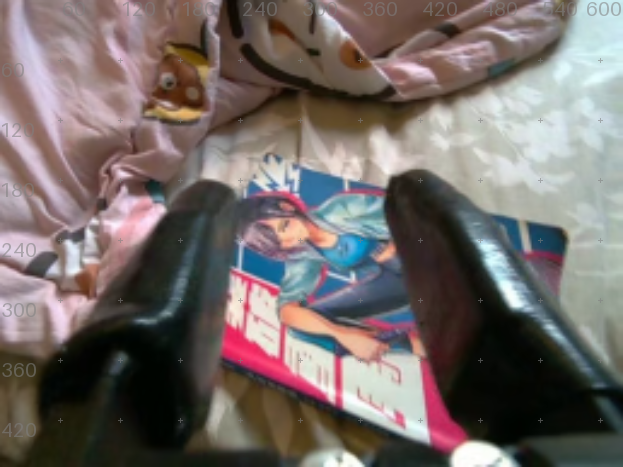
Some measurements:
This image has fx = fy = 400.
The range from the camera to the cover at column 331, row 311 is 0.224 m.
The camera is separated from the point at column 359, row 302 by 0.227 m.
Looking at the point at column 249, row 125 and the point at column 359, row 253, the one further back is the point at column 249, row 125.
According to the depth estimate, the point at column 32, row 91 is 0.273 m from the camera.
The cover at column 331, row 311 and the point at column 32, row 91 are 0.257 m apart.
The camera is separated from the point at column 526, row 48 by 0.362 m.
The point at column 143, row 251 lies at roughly 0.067 m from the camera.
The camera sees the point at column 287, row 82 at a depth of 0.343 m.
